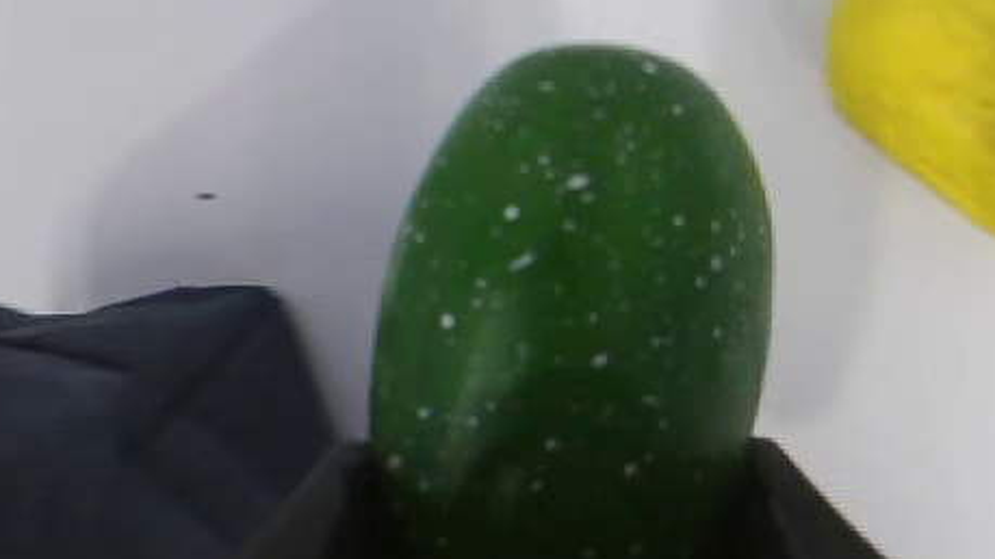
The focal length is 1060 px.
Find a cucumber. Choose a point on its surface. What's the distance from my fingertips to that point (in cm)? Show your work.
Where the fingertips would meet: pixel (549, 514), depth ≈ 12.1 cm
Cucumber: pixel (577, 323), depth ≈ 9.6 cm
Ahead = object depth - fingertip depth = 9.6 - 12.1 = -2.5 cm
Right of the fingertips ≈ 0.3 cm
Down from the fingertips ≈ -2.2 cm
Total distance = √(ahead² + right² + down²) = √((-2.5)² + 0.3² + (-2.2)²) = 3.3 cm
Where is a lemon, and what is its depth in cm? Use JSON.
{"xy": [972, 81], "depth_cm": 20.8}
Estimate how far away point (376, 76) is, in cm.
30.3
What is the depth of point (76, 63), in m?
0.342
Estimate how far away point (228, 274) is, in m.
0.327
